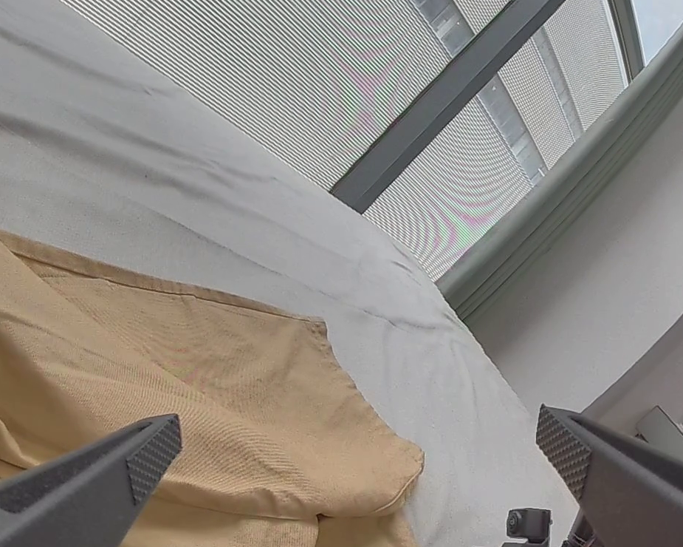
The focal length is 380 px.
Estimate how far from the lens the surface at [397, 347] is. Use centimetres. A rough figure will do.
69
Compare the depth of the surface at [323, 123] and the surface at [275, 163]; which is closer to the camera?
surface at [275, 163]
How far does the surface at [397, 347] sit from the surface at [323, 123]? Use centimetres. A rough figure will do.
94
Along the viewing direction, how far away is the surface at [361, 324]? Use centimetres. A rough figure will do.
65
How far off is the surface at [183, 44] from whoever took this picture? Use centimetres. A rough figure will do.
96
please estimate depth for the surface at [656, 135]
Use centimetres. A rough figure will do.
172
